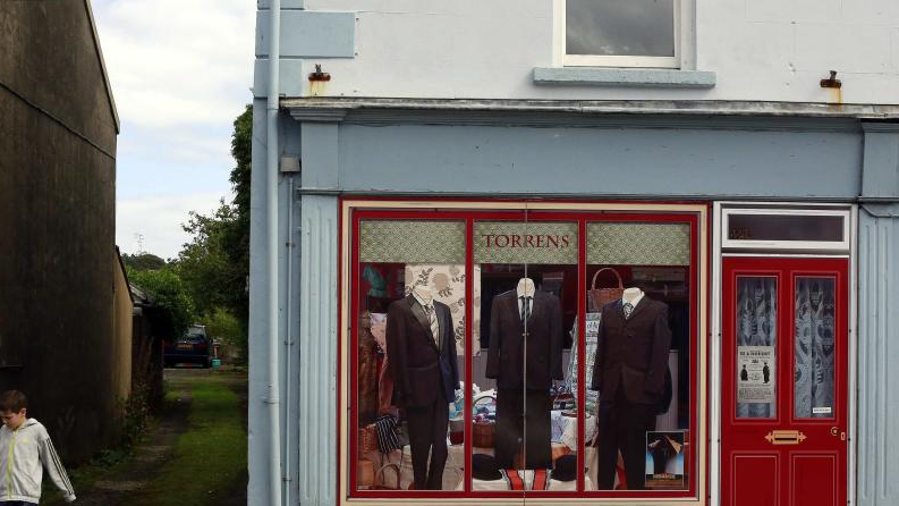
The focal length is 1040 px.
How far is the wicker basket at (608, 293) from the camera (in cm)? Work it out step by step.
Edge pixels: (600, 267), (600, 311)
True span ≈ 32.4 cm
Apparent span = 311 - 267 = 44 px
Depth = focal length * true span / apparent span = 1040 * 32.4 / 44 = 765.8 cm
